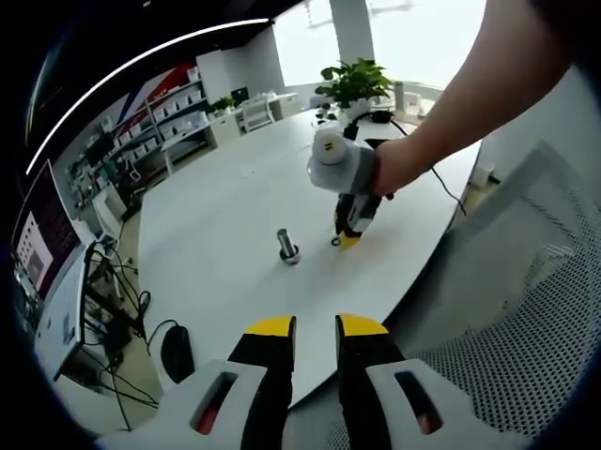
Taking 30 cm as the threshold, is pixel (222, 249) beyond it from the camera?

yep

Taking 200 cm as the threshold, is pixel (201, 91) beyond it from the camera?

yep

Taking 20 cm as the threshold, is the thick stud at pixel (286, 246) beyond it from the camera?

yep

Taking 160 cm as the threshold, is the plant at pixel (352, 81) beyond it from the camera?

nope

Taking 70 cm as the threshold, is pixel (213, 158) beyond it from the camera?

yep

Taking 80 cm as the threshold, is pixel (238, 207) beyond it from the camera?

nope

